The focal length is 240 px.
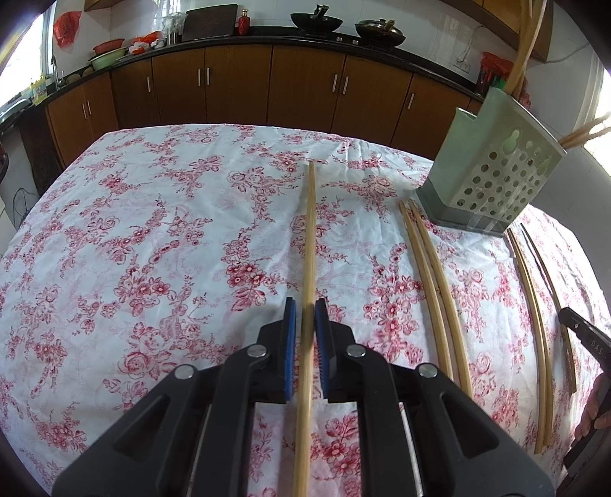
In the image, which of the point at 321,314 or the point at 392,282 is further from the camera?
the point at 392,282

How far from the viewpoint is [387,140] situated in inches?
49.14

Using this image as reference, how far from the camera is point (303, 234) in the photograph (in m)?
0.168

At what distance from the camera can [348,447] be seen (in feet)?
0.276

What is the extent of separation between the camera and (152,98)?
3.334 feet

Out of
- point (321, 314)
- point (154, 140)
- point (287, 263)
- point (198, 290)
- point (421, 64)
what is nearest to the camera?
point (321, 314)

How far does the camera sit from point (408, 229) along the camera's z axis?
0.188 metres

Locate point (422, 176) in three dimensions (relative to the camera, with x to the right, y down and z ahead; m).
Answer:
(0.147, -0.090, 0.256)

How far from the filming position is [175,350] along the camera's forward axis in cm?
10.3

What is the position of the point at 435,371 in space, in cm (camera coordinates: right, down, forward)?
(4.4, 4.0, 6.2)

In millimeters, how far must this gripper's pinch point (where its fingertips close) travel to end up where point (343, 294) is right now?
27

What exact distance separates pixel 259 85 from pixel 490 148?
4.154 ft

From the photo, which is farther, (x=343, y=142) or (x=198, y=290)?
(x=343, y=142)

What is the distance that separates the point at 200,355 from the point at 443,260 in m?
0.189

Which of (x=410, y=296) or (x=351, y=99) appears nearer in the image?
(x=410, y=296)

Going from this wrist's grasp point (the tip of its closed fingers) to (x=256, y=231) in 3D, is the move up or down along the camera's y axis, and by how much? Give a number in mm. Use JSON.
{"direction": "up", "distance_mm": 48}

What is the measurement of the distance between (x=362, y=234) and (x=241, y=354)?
131 millimetres

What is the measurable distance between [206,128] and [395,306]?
30.2cm

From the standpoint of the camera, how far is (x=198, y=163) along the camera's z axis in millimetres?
211

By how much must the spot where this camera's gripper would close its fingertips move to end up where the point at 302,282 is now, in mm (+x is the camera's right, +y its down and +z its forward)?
(-1, -15, 12)

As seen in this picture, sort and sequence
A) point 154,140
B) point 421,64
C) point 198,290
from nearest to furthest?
point 198,290
point 154,140
point 421,64

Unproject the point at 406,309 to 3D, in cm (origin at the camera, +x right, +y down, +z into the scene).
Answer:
(6.6, 3.9, 13.9)

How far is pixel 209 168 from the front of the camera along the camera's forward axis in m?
0.205

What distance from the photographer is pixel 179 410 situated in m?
0.046

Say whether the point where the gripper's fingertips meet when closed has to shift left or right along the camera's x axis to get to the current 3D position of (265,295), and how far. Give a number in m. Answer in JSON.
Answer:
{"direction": "left", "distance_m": 0.022}

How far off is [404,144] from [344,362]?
4.882ft

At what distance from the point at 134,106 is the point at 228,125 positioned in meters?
1.494
